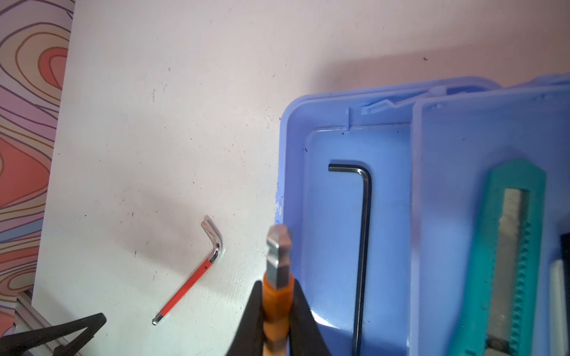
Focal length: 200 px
Query: is pixel (249, 338) behind pixel (390, 154) depth-wise
Result: nope
Query: Compared with pixel (270, 181), is pixel (313, 117) farther from the camera?
Result: nope
Query: Is it more than 47 centimeters from the camera to pixel (374, 149)?
Result: nope
Query: Would you say pixel (187, 343) lies more than 21 centimeters from where the camera is?
Result: yep
Query: What's the depth to pixel (434, 169)? In centimetres, please. Number only.
Result: 13.3
Query: Measure the straight-line distance from pixel (390, 154) to pixel (249, 338). In centimetres, please. Number only.
Result: 20.8
